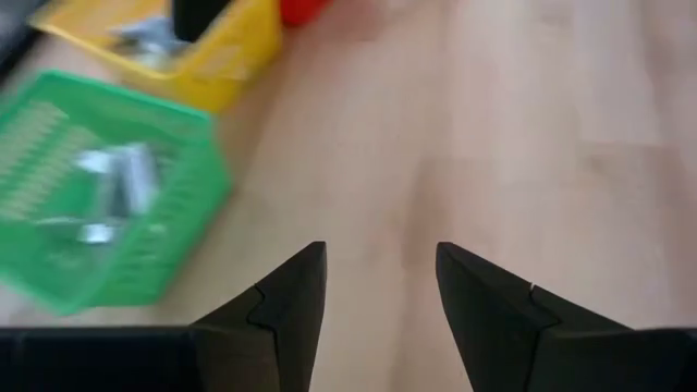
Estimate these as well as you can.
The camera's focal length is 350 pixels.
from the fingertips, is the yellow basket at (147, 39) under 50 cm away Yes.
